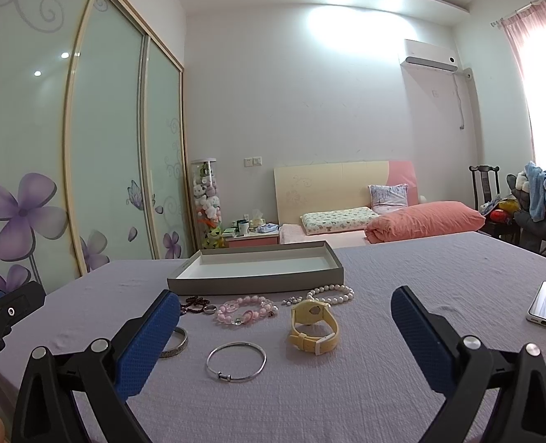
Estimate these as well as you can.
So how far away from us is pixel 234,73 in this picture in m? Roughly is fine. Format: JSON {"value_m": 2.3}
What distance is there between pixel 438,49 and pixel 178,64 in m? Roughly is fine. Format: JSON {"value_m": 3.0}
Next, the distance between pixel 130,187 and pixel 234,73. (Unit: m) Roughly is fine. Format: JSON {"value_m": 1.7}
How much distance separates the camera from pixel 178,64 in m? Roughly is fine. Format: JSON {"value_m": 2.1}
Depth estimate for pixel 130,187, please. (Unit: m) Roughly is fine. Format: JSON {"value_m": 1.5}
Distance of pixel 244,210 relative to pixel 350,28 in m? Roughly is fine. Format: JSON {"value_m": 2.4}
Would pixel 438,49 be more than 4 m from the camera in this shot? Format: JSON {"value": false}
